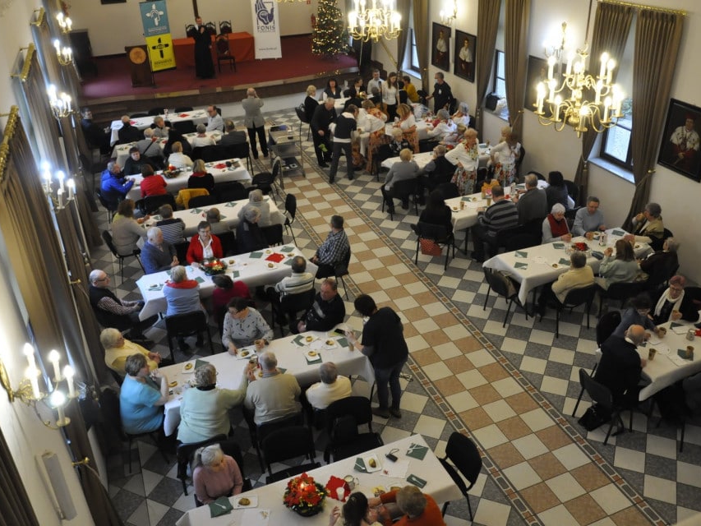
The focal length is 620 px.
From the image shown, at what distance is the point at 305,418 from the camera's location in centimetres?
753

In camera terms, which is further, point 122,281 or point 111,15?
point 111,15

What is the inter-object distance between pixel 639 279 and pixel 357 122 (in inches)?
294

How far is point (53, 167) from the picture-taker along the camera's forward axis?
8.82m

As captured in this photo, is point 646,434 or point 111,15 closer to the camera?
point 646,434

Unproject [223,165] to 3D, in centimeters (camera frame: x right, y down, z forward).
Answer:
(-251, -193, 1234)

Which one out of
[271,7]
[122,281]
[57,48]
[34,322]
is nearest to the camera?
[34,322]

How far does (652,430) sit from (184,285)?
601 cm

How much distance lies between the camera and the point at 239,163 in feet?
40.4

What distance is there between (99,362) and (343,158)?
888 centimetres

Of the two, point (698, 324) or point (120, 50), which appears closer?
point (698, 324)

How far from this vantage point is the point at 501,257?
29.8 ft

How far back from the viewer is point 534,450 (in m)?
7.00

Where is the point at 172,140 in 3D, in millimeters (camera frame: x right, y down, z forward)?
(-3730, -2584, 13098)

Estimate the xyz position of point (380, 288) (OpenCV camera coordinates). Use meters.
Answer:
(0.50, 0.42, 10.06)

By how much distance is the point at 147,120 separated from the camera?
15043 mm

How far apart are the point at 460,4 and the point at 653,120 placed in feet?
22.8

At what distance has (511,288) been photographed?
8700mm

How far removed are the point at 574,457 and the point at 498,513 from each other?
4.02 feet

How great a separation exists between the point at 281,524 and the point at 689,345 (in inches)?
197

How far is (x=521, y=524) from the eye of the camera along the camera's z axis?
243 inches

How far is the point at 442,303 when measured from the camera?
31.6ft

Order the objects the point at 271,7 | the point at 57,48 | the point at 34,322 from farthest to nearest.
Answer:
the point at 271,7 → the point at 57,48 → the point at 34,322
